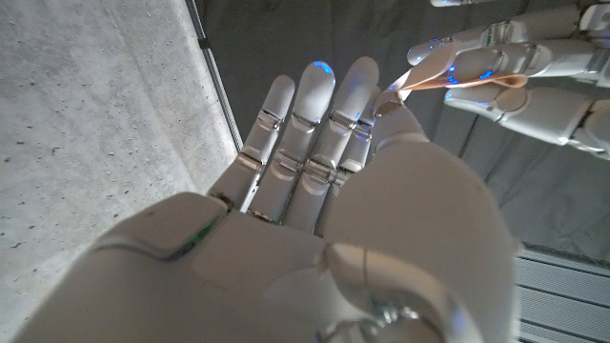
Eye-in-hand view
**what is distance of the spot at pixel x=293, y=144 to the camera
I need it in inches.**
4.5 inches

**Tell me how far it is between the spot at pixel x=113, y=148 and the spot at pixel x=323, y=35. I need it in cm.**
55.4 centimetres

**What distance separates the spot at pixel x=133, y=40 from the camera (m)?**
0.489 metres

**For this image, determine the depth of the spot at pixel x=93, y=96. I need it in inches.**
17.2 inches

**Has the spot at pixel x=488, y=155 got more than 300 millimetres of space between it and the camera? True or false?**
True

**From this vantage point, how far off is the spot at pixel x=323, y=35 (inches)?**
20.9 inches

